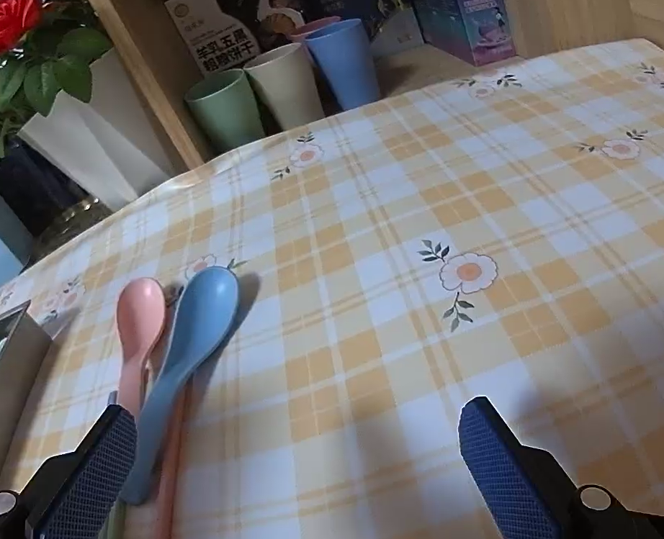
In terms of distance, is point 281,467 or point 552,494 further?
point 281,467

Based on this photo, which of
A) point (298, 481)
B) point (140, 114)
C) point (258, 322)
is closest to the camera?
point (298, 481)

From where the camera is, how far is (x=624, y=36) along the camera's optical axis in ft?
1.287

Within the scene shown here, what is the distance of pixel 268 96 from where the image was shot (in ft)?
1.515

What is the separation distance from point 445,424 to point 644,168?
0.219 m

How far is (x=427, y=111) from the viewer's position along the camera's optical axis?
39.4 cm

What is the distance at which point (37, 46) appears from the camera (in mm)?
313

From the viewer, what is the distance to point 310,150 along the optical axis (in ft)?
1.324

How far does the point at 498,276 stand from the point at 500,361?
52 mm

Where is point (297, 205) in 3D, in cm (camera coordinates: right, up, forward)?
(-2.6, 4.9, 34.0)

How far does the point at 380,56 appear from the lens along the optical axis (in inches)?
25.76

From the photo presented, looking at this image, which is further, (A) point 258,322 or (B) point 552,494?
(A) point 258,322

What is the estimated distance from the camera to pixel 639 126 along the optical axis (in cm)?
27.1

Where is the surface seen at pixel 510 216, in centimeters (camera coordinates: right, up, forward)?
(10.5, 3.2, 24.7)

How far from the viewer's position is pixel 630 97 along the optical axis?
1.002 feet

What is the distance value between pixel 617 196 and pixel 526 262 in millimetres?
85

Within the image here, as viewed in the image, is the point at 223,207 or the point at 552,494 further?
the point at 223,207

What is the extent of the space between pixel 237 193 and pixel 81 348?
19.3cm

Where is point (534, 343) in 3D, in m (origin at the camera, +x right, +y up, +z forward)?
(0.089, -0.031, 0.178)

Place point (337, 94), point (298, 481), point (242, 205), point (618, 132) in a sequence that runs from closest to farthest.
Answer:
1. point (298, 481)
2. point (618, 132)
3. point (242, 205)
4. point (337, 94)

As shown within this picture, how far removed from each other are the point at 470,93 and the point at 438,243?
0.741 ft

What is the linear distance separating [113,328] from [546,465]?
30.8cm

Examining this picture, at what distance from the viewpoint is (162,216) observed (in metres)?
0.406
